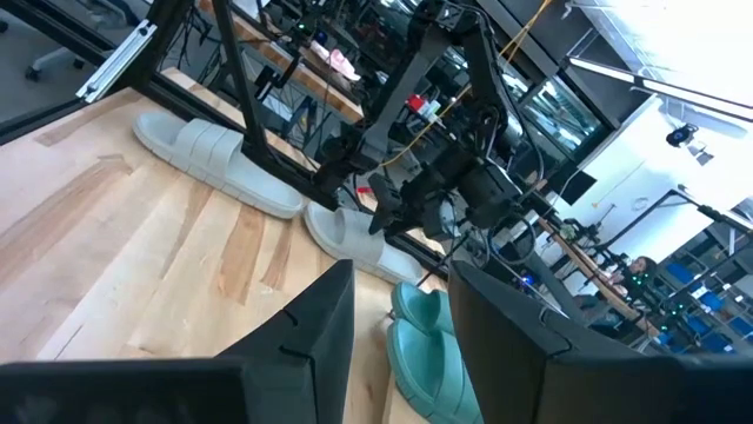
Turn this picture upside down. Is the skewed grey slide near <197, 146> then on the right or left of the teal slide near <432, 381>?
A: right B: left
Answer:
A: right
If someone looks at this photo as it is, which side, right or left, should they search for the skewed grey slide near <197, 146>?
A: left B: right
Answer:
A: left
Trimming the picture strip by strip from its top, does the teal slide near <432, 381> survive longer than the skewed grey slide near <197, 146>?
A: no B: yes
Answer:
B: yes
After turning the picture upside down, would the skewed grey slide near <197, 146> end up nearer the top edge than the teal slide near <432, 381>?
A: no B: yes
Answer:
A: no
